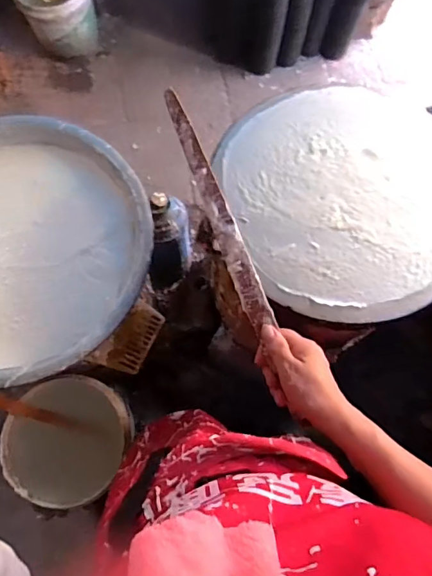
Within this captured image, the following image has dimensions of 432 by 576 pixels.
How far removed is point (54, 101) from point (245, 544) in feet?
5.75

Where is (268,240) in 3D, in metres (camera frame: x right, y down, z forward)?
(0.070, -0.067, 0.627)

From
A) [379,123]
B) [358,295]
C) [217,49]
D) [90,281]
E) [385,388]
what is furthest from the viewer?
[217,49]

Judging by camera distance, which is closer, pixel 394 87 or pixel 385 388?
pixel 385 388

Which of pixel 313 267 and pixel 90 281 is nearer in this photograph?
pixel 313 267

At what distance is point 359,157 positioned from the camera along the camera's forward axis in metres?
0.65

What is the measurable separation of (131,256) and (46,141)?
29.5 cm

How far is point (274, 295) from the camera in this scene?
2.037 ft

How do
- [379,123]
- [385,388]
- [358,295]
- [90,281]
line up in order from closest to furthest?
[358,295] → [379,123] → [90,281] → [385,388]

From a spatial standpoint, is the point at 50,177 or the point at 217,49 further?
the point at 217,49

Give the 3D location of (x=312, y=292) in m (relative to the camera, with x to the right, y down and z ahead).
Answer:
(0.127, 0.004, 0.610)

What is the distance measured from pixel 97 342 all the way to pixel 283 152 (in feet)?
1.35

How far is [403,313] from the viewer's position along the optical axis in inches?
24.14

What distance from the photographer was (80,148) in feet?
2.76

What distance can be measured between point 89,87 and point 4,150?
0.98 metres

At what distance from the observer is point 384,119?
26.94 inches

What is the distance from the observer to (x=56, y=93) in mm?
1670

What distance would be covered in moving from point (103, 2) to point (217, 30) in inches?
24.44

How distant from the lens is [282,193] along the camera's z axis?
0.64 meters

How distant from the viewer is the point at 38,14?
1479 mm

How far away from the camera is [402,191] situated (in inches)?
25.16

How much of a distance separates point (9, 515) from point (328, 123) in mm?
1335

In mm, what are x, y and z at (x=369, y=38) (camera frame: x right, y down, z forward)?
(577, -948, 1738)
